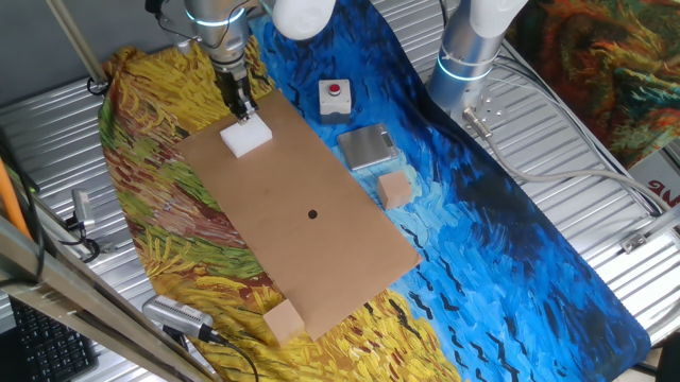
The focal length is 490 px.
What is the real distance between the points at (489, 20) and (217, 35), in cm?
50.6
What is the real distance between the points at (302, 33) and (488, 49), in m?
0.433
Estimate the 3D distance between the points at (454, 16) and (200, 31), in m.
0.505
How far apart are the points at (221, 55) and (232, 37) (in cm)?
4.4
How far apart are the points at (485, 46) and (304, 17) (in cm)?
42.7
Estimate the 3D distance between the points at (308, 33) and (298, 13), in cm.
4.7
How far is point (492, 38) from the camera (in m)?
0.984
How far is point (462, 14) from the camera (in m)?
0.962
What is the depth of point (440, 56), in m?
1.095
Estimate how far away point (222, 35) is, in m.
0.851
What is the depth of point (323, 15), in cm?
77.0
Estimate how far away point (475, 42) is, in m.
0.990
